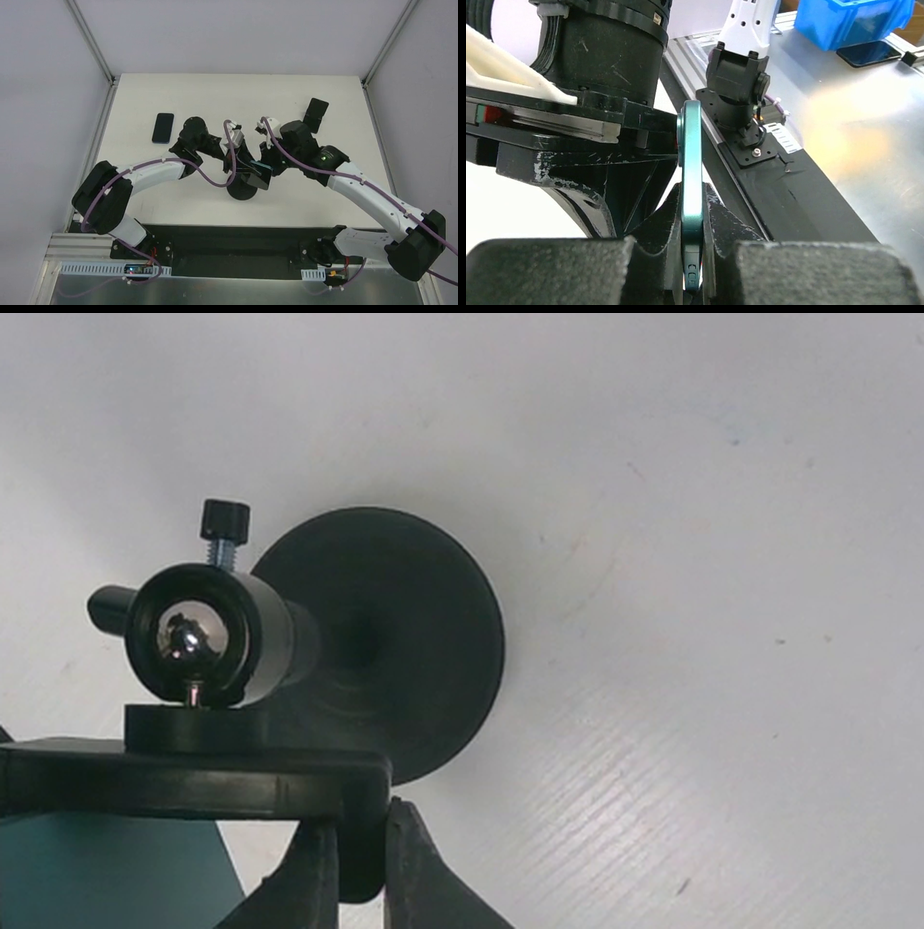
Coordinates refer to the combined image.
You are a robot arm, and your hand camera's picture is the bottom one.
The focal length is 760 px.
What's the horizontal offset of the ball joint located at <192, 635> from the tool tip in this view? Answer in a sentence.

To be in line with the ball joint located at <192, 635>, the fingertips should slide 3cm to the left.

